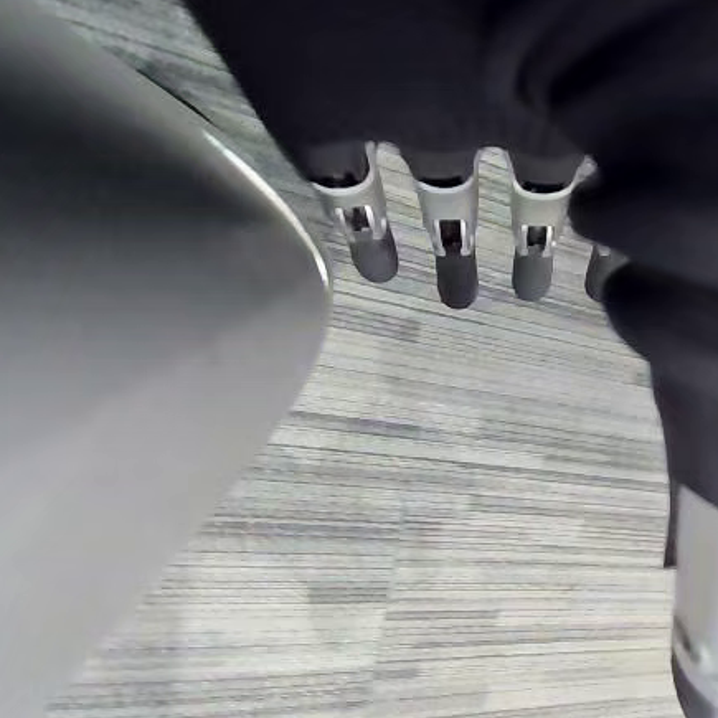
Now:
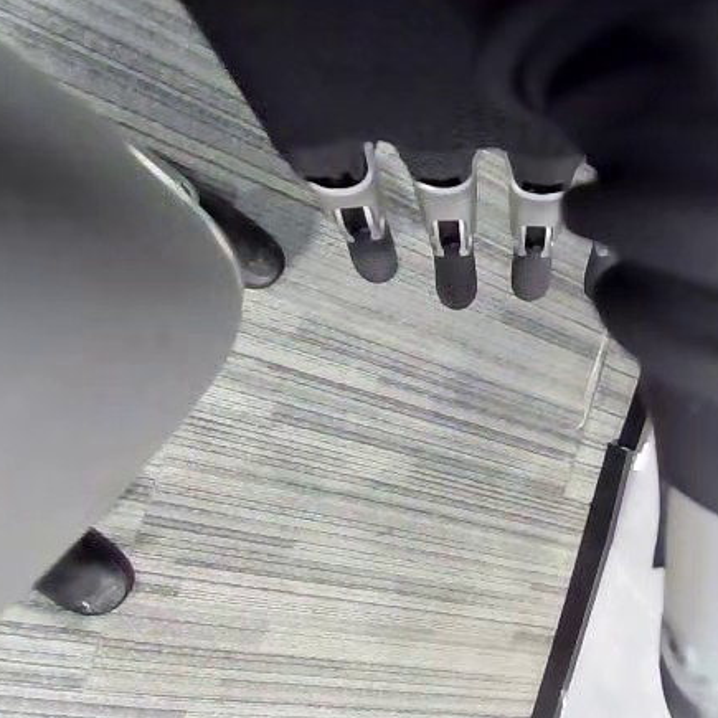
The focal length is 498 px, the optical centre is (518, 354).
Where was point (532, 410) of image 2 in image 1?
hidden
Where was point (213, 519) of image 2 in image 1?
[437, 604]
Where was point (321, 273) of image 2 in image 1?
[494, 380]
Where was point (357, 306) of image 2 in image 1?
[524, 401]
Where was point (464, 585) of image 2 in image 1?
[633, 622]
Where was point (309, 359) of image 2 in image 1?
[493, 454]
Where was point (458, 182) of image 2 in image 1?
on the gripper
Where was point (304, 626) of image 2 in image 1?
[515, 682]
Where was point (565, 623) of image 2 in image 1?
out of view
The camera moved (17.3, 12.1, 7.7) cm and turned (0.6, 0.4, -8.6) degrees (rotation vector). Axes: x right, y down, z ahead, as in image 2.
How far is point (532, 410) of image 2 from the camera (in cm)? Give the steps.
Match in image 1: hidden, so can't triangulate
Estimated depth ≈ 65.8 cm
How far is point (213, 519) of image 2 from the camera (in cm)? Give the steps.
Match in image 1: (437, 604)
Lens distortion: small
Corrected for the turn = (437, 604) rotated by (-0.6, -0.4, 8.6) degrees = (396, 596)
Shift in x = 396 - 213 = 183 px
Pixels from centre = 396 - 518 = -122 px
Depth = (focal length × move right - pixels from centre × move ahead) / shift = (498 × 17.3 - (-122) × 7.7) / 183 = (8615.4 - (-939.4)) / 183 = 9554.8 / 183 = 52.2 cm
